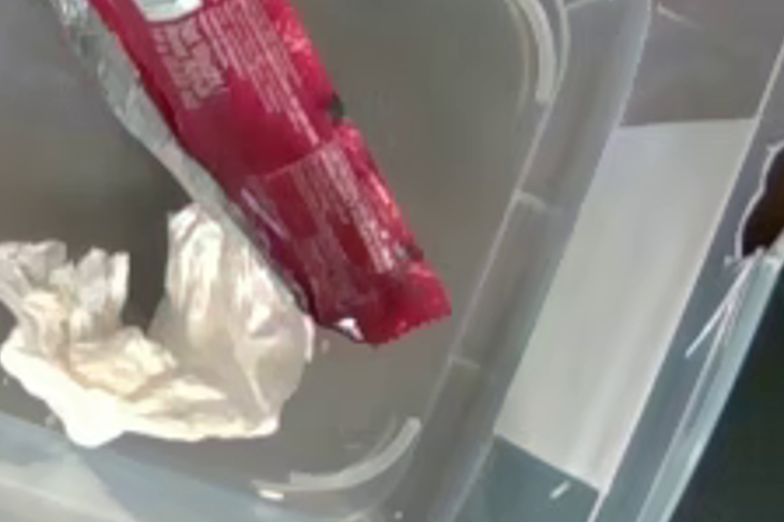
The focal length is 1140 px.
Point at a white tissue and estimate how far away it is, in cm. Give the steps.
Pixel: (187, 383)
Edges: (6, 365), (294, 306)
Span in pixels = sqrt((294 - 6)^2 + (365 - 306)^2) = 294 px
Actual span: about 7.2 cm
Distance from the camera = focal length * actual span / span in pixels = 1140 * 7.2 / 294 = 27.9 cm
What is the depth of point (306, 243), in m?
0.261
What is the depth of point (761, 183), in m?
0.218
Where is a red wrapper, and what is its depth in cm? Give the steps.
Pixel: (187, 29)
Edges: (152, 145), (316, 60)
Span in pixels = sqrt((316 - 152)^2 + (145 - 60)^2) = 185 px
Actual span: about 4.4 cm
Distance from the camera = focal length * actual span / span in pixels = 1140 * 4.4 / 185 = 27.1 cm
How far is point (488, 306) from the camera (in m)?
0.312
